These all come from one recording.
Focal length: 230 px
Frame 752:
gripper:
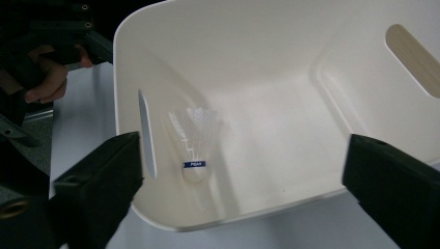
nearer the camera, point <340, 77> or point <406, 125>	point <406, 125>
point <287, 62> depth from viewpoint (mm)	299
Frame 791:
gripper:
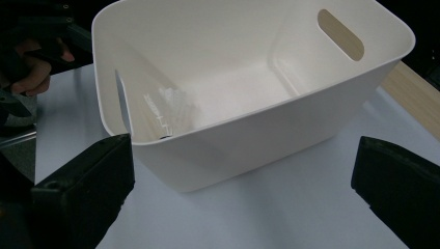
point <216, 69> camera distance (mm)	355
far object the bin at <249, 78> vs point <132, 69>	bin at <249, 78>
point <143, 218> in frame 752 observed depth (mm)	113
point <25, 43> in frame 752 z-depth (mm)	197
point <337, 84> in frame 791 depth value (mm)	162
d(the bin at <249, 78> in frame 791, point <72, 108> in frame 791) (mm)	281
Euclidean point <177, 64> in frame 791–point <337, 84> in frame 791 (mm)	224
